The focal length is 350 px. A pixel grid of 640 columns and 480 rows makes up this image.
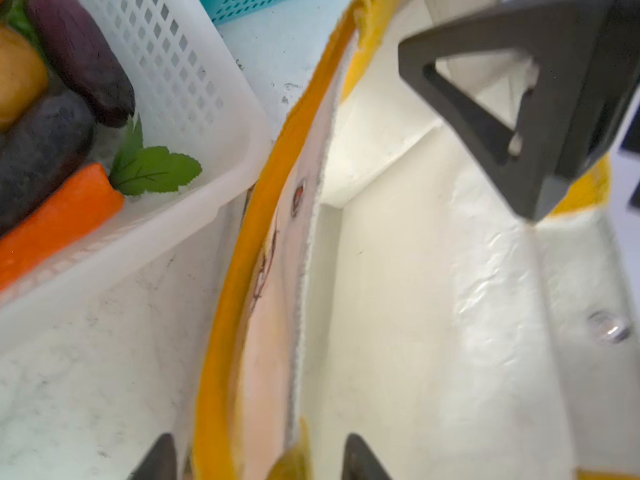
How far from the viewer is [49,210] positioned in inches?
7.77

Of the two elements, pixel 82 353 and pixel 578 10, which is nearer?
pixel 578 10

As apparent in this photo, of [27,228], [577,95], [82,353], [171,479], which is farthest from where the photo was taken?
[82,353]

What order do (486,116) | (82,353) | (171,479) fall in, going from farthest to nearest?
(82,353) → (486,116) → (171,479)

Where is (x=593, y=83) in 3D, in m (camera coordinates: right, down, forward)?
(0.064, -0.035, 0.098)

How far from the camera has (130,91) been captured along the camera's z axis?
0.24 m

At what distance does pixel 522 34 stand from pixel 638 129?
0.138ft

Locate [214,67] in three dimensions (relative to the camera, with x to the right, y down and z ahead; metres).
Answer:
(-0.066, -0.098, 0.213)

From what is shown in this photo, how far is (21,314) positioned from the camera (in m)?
0.13

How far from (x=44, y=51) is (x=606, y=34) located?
0.29 m

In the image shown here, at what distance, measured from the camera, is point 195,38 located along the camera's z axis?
21.1cm

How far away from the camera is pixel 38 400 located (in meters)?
0.20

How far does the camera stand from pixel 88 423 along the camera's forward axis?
8.42 inches

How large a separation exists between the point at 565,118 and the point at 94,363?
0.27 metres

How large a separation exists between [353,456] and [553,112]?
99mm

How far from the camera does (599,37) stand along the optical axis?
0.09m

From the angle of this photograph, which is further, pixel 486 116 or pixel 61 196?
pixel 61 196

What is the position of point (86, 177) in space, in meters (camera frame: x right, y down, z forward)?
(-0.150, -0.038, 0.210)

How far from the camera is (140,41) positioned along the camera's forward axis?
0.765 feet

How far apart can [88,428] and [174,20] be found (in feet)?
0.83

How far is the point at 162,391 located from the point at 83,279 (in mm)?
131

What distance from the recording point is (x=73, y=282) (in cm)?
14.4

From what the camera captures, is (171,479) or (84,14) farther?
(84,14)
